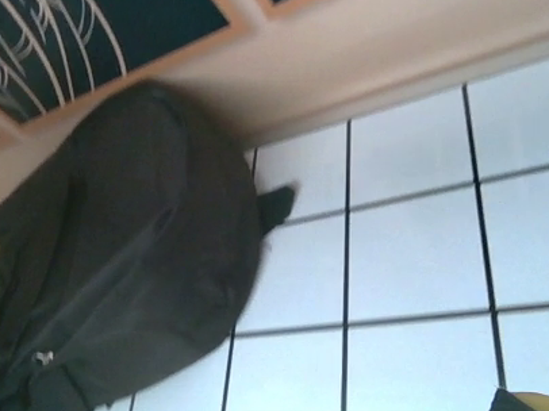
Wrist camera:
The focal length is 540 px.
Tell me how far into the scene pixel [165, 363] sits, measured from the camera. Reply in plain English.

The depth of pixel [165, 363] is 0.425 m.

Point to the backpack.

[108, 277]

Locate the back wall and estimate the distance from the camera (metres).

[392, 46], 0.474 m

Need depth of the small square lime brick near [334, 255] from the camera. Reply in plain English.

I'd need a view that shows the small square lime brick, and this one doesn't.

